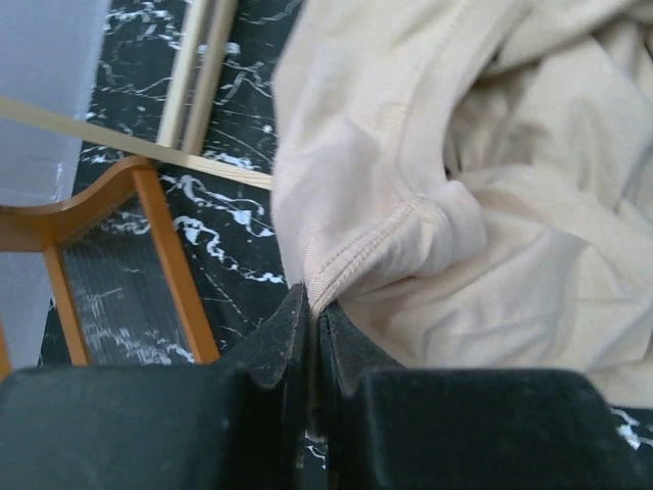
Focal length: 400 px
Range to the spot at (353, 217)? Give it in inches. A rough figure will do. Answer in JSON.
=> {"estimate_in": 6}
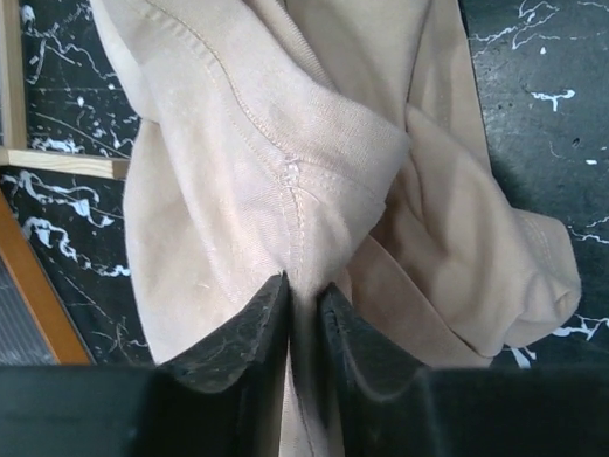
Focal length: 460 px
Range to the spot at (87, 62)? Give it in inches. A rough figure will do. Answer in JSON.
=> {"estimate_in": 13}
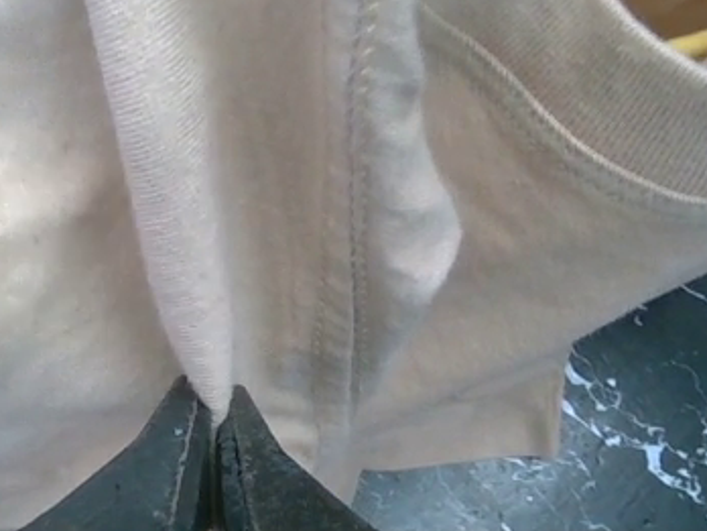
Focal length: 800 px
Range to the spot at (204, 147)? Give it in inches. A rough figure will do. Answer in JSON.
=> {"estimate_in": 5}
